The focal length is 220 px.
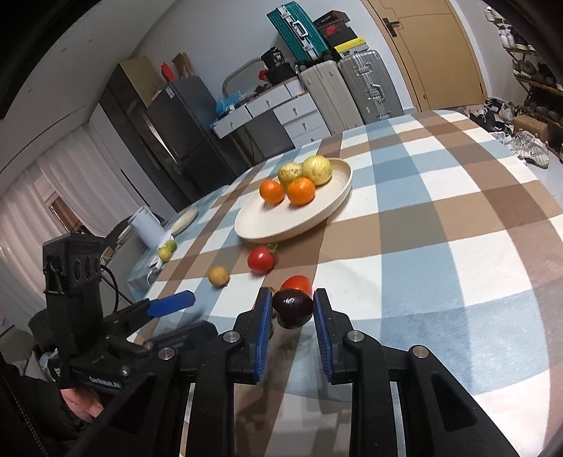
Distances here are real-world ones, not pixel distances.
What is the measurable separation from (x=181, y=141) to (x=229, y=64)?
1009 millimetres

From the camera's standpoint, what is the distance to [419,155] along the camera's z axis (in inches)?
10.66

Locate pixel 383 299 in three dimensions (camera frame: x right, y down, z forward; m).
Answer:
(0.072, 0.044, 0.155)

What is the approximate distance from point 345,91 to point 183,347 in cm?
178.9

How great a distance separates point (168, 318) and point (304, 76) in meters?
1.77

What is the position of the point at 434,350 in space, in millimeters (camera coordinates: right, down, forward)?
(93, 70, 106)

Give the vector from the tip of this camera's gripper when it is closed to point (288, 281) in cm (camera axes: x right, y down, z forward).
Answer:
(-0.4, -0.3, 6.0)

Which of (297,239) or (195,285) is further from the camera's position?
(195,285)

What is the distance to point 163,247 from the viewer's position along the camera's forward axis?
0.73m

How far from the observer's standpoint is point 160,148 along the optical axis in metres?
2.11

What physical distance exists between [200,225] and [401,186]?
469 millimetres

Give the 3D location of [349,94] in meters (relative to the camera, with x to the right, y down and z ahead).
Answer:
(0.447, -1.150, 1.325)

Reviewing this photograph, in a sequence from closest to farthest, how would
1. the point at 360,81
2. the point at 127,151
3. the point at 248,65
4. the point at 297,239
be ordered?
1. the point at 297,239
2. the point at 360,81
3. the point at 248,65
4. the point at 127,151

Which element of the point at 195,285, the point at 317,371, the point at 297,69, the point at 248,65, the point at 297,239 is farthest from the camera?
the point at 248,65

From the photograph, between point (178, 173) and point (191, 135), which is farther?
point (178, 173)

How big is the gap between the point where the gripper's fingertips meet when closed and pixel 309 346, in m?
0.05

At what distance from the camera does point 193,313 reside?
0.869ft

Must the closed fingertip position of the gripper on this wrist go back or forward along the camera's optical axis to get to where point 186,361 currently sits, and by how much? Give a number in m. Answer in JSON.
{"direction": "back", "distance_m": 0.066}

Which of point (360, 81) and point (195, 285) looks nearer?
point (195, 285)

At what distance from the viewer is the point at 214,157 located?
198.3 centimetres

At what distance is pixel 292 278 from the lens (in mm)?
189

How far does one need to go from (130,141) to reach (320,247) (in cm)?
319.7

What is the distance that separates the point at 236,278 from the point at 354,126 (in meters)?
1.69

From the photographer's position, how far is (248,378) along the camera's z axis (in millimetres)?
61

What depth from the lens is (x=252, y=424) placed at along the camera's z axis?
12.2cm

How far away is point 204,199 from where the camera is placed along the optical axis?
1153mm

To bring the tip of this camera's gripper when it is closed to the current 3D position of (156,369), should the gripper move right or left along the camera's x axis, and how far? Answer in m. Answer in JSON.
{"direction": "left", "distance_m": 0.047}
